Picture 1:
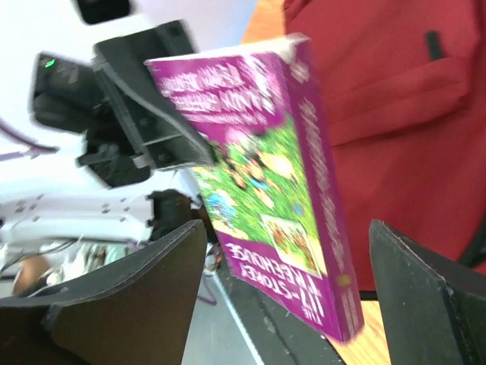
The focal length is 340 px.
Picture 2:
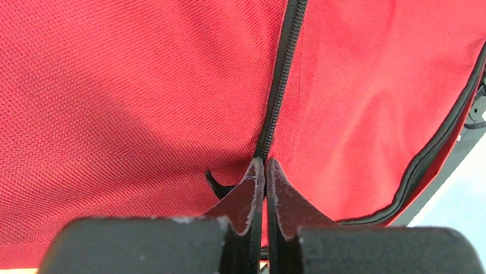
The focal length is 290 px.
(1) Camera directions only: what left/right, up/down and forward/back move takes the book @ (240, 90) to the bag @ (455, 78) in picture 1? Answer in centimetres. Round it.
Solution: 17 cm to the right; 4 cm up; 11 cm forward
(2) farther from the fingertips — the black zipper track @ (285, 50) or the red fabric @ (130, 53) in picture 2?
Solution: the red fabric
